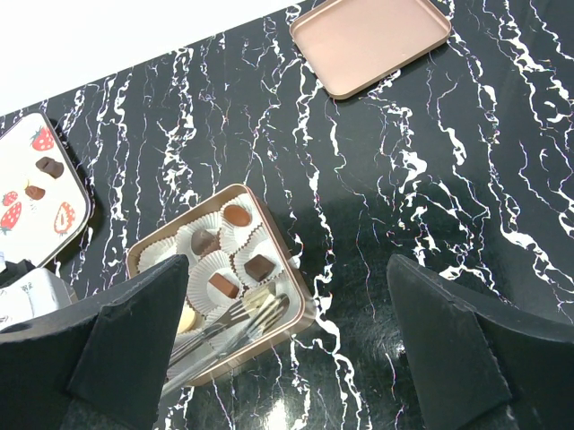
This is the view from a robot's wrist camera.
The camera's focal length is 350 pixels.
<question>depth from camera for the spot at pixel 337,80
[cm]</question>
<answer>50.3 centimeters from the camera.</answer>
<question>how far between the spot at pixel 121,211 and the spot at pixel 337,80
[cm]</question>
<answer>They're about 38.5 centimeters apart.</answer>
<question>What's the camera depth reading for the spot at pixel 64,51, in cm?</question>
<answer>The depth is 65.8 centimeters.</answer>
